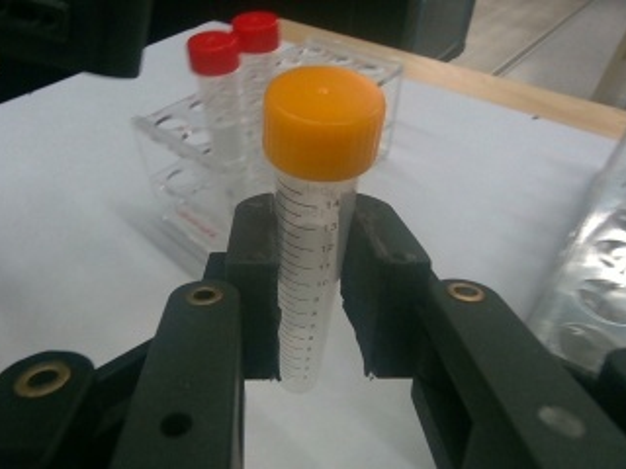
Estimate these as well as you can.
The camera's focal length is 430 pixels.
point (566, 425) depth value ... 5.1 centimetres
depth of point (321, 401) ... 19.3 centimetres
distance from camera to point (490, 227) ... 27.5 centimetres
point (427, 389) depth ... 8.0 centimetres
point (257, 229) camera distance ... 8.7 centimetres
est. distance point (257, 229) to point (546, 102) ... 43.4 centimetres
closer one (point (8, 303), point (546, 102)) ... Point (8, 303)
